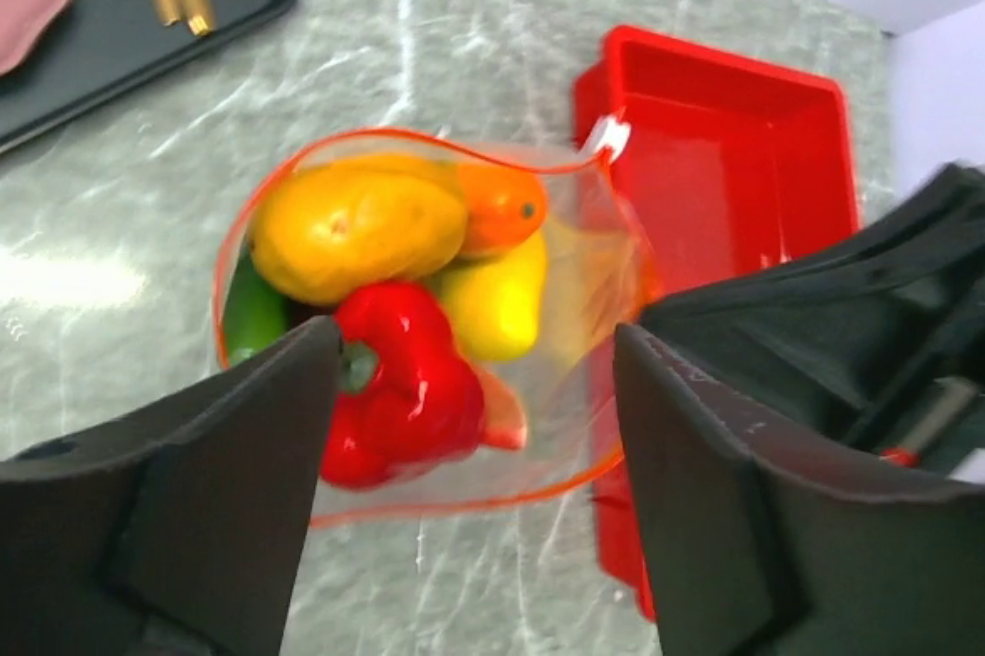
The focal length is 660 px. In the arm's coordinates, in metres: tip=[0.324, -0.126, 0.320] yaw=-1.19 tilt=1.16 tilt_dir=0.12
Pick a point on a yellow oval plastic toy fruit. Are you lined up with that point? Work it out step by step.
Yellow oval plastic toy fruit: pixel (334, 229)
Where the gripper would land if lowered vertically: (246, 371)
Error right in the image ≈ -0.006 m (as if seen from straight overhead; perspective puts the point's pixel right of the landing spot)
Error up in the image ≈ 0.047 m
Image right, in the arm's axes = (cos(yaw), sin(yaw)) = (cos(-1.19), sin(-1.19)) = (0.372, -0.928)
Image up, in the arm's axes = (-sin(yaw), cos(yaw)) = (0.928, 0.372)
Move = error right × image right + error up × image up = -0.006 × (0.372, -0.928) + 0.047 × (0.928, 0.372) = (0.041, 0.023) m
Target = tip + move = (0.324, -0.126) + (0.041, 0.023) = (0.365, -0.103) m
Length of the move = √(0.041² + 0.023²) = 0.047 m
Lined up (within 0.02 m)? 0.047 ≥ 0.02, so no
